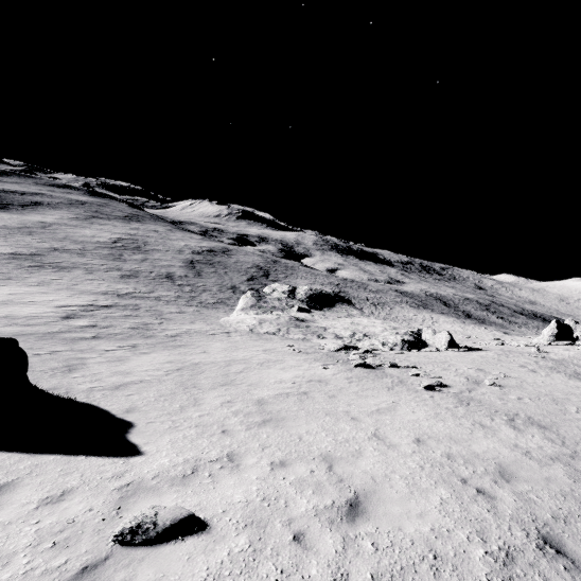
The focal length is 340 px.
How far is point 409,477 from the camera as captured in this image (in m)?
7.08

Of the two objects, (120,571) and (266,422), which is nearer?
(120,571)

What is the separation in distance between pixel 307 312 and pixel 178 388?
34222 millimetres

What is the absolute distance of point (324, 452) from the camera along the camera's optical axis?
8.04 metres

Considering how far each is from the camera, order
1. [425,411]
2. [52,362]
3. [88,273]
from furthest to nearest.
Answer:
1. [88,273]
2. [52,362]
3. [425,411]

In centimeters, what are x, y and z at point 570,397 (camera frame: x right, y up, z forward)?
(1289, -496, 1562)

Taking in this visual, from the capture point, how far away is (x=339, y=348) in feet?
84.4

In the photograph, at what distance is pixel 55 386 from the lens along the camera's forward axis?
11334 millimetres

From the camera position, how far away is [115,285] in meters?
46.2

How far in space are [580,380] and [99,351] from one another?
88.6 feet

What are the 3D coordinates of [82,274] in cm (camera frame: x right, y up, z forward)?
(-3067, 224, 4952)

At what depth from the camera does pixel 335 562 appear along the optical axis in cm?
457

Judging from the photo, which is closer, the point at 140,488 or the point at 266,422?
the point at 140,488

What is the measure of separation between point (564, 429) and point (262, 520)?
1101 cm

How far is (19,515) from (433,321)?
219 ft

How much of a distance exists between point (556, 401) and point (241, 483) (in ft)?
48.8

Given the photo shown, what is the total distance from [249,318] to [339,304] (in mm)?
20360

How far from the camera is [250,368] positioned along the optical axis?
16547mm

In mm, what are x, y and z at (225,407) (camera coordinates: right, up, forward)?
(-2096, -3786, 10669)

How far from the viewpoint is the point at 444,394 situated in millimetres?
14254

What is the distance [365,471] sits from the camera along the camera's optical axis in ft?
23.7

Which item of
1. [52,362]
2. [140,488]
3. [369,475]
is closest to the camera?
[140,488]

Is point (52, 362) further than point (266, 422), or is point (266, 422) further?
point (52, 362)
